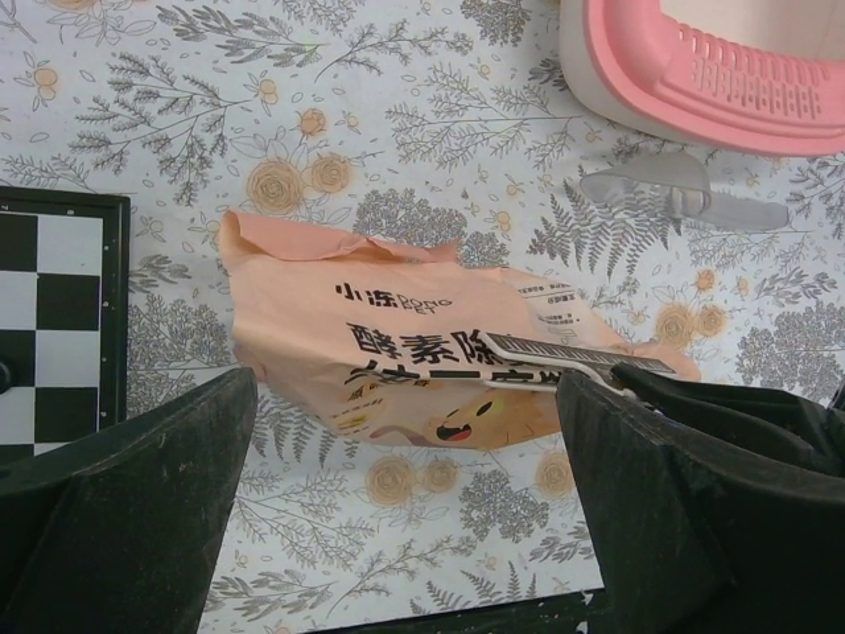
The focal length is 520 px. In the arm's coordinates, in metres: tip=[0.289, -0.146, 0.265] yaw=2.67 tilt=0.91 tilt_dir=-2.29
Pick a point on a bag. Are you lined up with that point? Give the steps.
Bag: at (359, 326)
Going straight down, the gripper lands at: (362, 366)
Error right in the image ~ 0.003 m
Error up in the image ~ 0.016 m
Image right, in the arm's axes = (cos(yaw), sin(yaw)) = (cos(2.67), sin(2.67)) = (-0.891, 0.454)
Image up, in the arm's axes = (-sin(yaw), cos(yaw)) = (-0.454, -0.891)
Move = error right * image right + error up * image up = 0.003 * (-0.891, 0.454) + 0.016 * (-0.454, -0.891) = (-0.010, -0.013) m
Target = tip + move = (0.289, -0.146) + (-0.010, -0.013) = (0.279, -0.159) m
Length of the move = sqrt((-0.010)**2 + (-0.013)**2) = 0.016 m
Lined up (within 0.02 m)? 0.016 < 0.02, so yes
